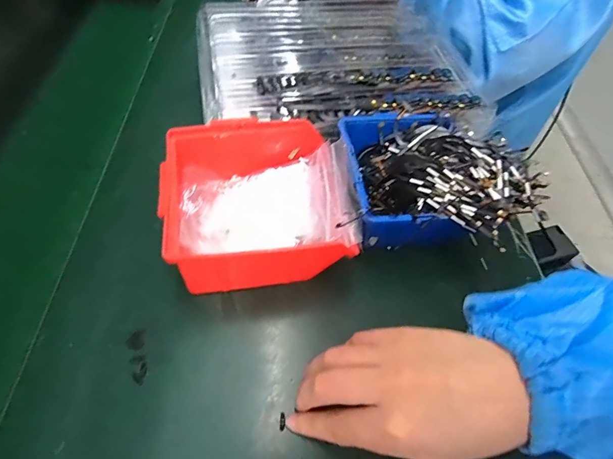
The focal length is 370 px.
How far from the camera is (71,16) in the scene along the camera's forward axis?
108.1 cm

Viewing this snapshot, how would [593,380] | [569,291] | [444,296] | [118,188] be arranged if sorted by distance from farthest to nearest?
[118,188]
[444,296]
[569,291]
[593,380]

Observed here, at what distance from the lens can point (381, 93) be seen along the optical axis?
367 mm

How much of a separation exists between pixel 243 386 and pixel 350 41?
1.343 ft

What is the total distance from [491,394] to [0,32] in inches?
51.12

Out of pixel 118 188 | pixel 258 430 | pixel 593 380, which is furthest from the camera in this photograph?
pixel 118 188

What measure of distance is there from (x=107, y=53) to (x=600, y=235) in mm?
1488

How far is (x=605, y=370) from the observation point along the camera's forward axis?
18.7 cm

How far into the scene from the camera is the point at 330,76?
0.38 metres

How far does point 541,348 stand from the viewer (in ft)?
0.64

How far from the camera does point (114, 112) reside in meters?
0.45

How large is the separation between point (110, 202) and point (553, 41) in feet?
1.82

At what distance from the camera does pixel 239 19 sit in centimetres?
43.1

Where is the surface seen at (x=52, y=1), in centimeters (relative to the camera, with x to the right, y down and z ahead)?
(-74.3, -66.9, 106.9)

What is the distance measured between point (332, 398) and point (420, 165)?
192mm

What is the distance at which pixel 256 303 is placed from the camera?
11.72 inches

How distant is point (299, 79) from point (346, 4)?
163 mm

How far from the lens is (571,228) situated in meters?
1.29

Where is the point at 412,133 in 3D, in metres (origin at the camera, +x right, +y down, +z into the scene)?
(0.094, -0.086, 0.332)

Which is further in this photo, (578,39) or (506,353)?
(578,39)

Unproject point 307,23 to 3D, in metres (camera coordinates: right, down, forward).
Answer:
(0.001, -0.243, 0.436)

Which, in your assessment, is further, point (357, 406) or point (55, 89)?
point (55, 89)
